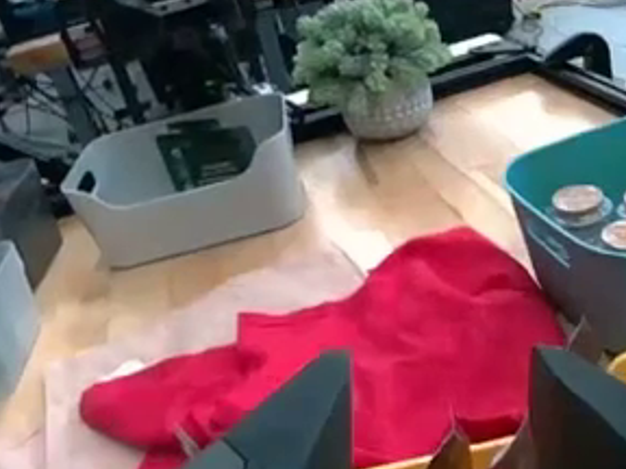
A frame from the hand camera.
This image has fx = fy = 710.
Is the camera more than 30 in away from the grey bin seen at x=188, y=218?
No.
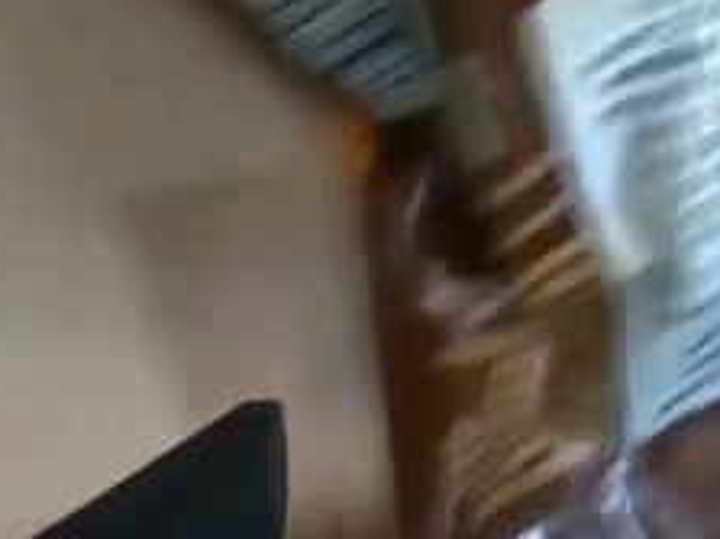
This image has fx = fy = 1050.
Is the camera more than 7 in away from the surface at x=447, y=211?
No.
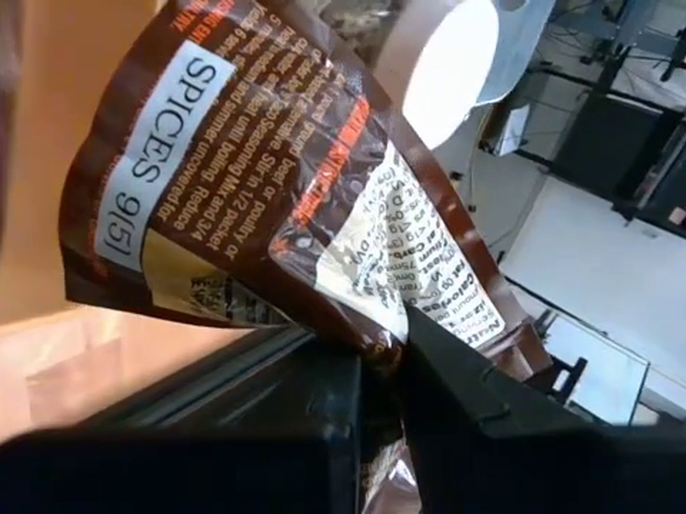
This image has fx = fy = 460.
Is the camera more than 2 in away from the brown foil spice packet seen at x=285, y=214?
Yes.
